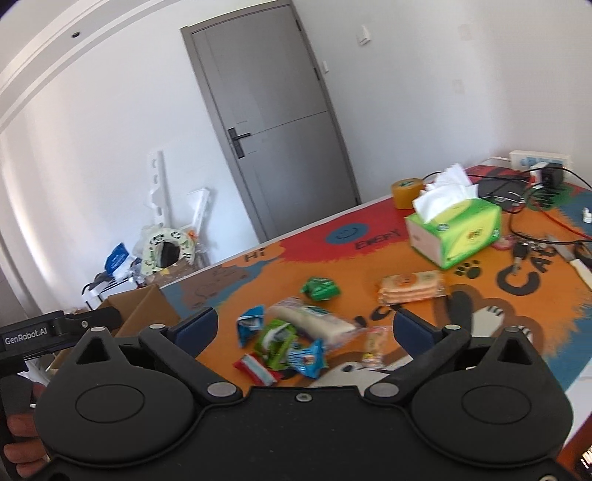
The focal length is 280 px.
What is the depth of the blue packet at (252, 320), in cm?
39.4
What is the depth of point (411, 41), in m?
0.778
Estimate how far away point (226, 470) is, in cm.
3.4
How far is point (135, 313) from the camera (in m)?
0.336
